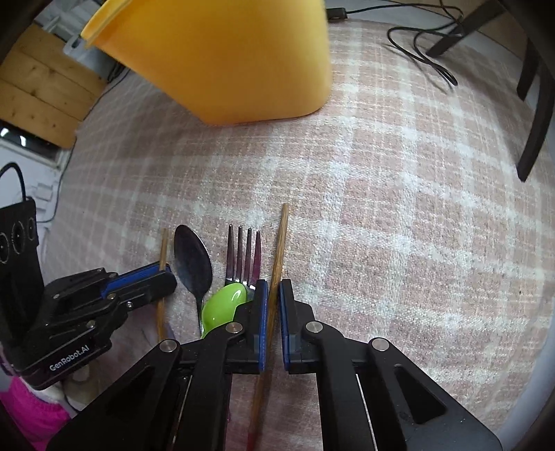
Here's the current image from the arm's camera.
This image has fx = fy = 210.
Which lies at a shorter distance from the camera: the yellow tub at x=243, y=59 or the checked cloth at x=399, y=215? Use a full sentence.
When the yellow tub at x=243, y=59 and the checked cloth at x=399, y=215 are compared by distance to the camera, the closer is the yellow tub.

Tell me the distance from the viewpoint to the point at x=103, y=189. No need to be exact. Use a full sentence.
From the viewpoint of this photo, the point at x=103, y=189 is 223 mm away.

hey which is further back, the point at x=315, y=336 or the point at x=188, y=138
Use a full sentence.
Depth comparison of the point at x=315, y=336 and the point at x=188, y=138: the farther is the point at x=188, y=138.

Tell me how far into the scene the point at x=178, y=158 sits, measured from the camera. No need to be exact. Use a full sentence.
The camera is separated from the point at x=178, y=158 by 177 mm.

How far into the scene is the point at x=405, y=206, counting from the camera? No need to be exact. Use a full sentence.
Seen from the camera, the point at x=405, y=206 lies at a depth of 113 mm.

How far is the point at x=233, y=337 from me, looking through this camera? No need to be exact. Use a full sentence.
Measured from the camera, the point at x=233, y=337 is 74 mm away.

